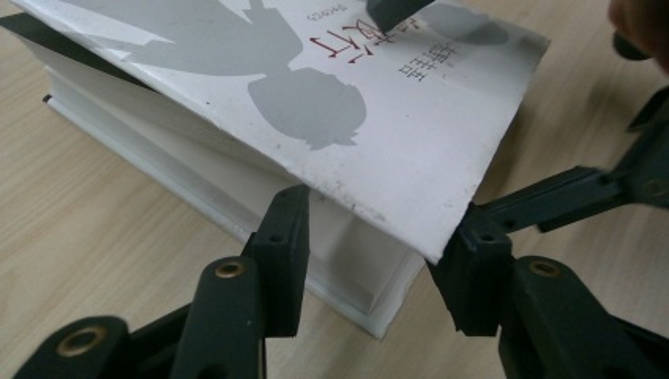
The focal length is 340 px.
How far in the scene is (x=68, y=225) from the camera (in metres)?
0.160

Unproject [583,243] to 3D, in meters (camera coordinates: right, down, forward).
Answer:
(0.110, 0.024, 0.150)

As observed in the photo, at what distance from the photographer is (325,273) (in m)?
0.127

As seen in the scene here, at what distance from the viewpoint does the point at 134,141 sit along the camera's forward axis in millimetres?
153

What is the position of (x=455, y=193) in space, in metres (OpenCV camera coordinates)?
(0.025, 0.001, 0.070)

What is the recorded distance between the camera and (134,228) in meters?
0.160

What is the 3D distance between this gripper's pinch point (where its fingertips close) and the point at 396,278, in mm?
42

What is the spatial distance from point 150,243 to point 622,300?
20.4 cm

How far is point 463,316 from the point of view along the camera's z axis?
0.072 metres

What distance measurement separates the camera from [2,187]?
0.167 metres

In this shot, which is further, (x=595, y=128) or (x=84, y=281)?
(x=595, y=128)

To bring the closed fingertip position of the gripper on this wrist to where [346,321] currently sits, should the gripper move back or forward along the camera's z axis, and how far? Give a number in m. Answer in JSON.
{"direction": "forward", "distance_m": 0.024}

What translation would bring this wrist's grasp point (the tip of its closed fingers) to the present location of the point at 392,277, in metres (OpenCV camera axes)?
(0.013, 0.028, 0.024)

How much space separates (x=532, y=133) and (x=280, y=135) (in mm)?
158

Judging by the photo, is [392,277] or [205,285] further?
[392,277]

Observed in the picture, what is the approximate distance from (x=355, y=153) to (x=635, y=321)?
145mm

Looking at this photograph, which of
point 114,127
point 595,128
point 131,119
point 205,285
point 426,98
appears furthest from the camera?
point 595,128

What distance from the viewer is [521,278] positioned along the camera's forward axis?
0.061 metres

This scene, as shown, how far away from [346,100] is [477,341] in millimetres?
109

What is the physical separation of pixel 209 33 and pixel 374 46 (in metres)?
0.047

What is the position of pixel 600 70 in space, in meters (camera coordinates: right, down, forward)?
(0.154, -0.070, 0.198)

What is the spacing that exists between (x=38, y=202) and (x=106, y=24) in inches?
4.96

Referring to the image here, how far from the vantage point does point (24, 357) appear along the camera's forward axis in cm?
13.4

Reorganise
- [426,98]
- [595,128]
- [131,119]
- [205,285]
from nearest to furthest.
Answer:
[205,285]
[426,98]
[131,119]
[595,128]

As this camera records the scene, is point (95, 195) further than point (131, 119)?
Yes

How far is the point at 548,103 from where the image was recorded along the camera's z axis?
187 millimetres

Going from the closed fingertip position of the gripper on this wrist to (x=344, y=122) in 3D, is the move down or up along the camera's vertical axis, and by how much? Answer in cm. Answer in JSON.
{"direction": "up", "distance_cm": 2.3}
